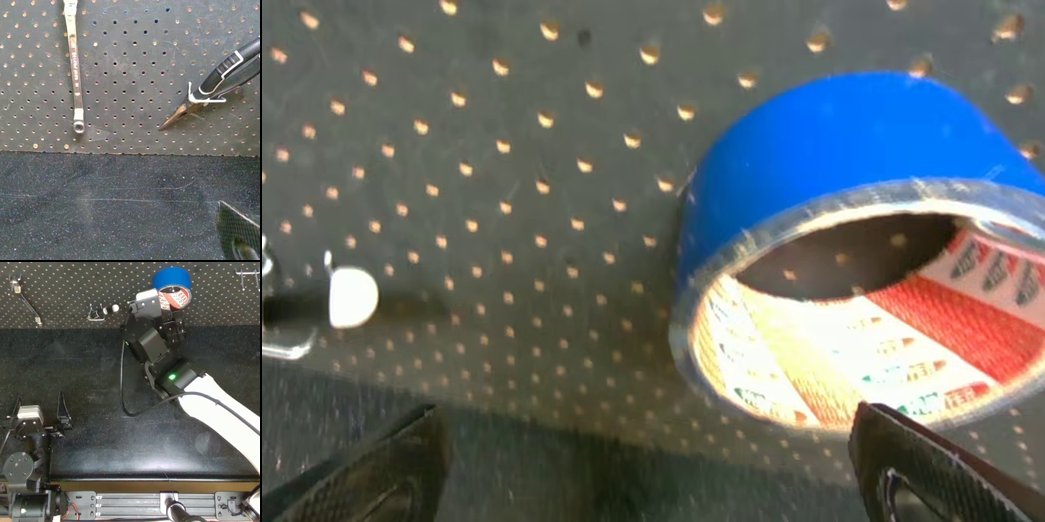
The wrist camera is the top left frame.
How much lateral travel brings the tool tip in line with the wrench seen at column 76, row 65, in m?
0.046 metres to the left.
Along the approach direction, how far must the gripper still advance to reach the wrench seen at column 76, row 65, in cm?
About 25.3 centimetres.
